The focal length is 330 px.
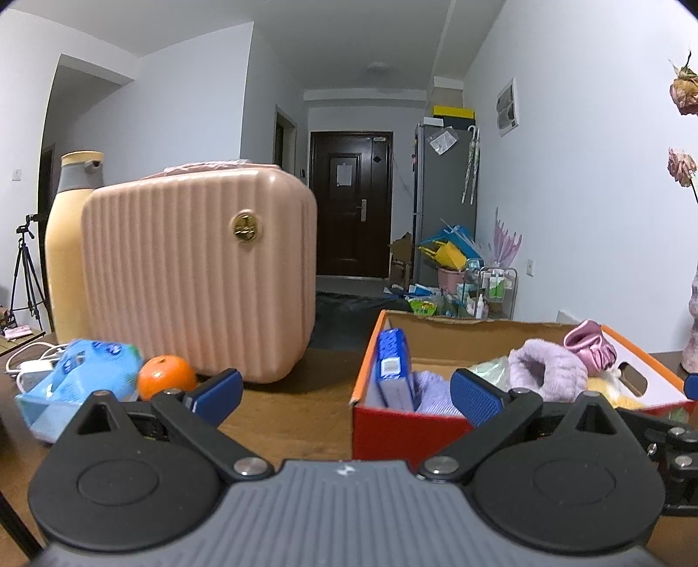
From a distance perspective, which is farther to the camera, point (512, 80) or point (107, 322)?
point (512, 80)

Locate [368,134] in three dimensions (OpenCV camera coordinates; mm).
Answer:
(292, -2203, 4197)

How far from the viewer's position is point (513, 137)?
1725 mm

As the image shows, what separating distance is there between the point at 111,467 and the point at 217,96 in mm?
2932

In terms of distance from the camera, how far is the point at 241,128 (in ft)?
7.490

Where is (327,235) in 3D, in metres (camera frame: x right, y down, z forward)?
(-0.281, -0.806, 4.634)

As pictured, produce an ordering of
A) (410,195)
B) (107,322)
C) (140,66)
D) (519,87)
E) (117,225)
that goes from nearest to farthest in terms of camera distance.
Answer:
1. (117,225)
2. (107,322)
3. (519,87)
4. (140,66)
5. (410,195)

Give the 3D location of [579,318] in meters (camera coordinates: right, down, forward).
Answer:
(0.931, 0.107, 1.071)

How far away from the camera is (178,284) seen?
12.33 inches

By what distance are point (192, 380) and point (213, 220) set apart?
160mm

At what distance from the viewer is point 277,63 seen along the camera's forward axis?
2.757m

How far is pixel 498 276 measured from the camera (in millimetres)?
1683

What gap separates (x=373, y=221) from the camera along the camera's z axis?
4.523m

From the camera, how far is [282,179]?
0.960 feet

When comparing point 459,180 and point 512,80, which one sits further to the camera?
point 459,180

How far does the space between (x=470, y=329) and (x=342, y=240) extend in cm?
431.1

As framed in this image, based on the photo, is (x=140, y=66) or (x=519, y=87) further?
(x=140, y=66)

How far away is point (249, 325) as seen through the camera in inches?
12.47

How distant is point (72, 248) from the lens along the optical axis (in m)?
0.343

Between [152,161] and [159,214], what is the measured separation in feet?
9.269

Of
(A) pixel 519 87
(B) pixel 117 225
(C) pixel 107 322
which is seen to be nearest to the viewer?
(B) pixel 117 225

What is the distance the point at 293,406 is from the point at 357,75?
4.130 meters

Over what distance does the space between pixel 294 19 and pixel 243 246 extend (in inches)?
116.43
